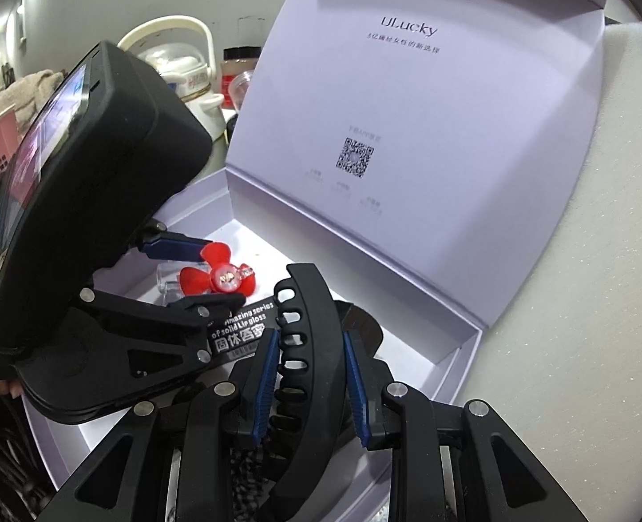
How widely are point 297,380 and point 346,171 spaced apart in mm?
113

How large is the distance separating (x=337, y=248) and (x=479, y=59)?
14.2 centimetres

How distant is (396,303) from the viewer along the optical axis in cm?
16.1

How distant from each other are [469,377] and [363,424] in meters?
0.092

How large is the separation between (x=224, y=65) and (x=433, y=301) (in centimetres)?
41.1

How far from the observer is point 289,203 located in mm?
181

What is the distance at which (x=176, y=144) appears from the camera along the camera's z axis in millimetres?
41

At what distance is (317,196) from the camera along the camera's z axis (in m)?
0.166

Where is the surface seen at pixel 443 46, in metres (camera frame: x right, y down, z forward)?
(0.066, -0.113, 0.100)

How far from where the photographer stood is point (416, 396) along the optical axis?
72 mm

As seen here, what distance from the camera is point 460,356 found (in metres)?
0.129

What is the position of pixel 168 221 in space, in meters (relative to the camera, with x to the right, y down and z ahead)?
(-0.119, -0.031, 0.189)

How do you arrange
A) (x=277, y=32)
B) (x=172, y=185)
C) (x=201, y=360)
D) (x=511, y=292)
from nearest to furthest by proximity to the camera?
(x=172, y=185)
(x=201, y=360)
(x=511, y=292)
(x=277, y=32)

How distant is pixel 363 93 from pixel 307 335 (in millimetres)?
131

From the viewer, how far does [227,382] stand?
0.077m

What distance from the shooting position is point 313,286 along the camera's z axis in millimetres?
128

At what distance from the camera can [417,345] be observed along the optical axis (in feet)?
0.554

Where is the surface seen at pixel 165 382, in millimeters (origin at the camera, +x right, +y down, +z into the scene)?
(-52, 41, 75)

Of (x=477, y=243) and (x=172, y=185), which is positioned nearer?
(x=172, y=185)

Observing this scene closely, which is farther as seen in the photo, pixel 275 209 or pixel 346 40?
pixel 275 209

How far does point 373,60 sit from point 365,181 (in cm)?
7.4

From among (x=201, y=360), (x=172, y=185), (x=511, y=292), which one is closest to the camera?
(x=172, y=185)

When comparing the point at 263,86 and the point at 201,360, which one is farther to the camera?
the point at 263,86
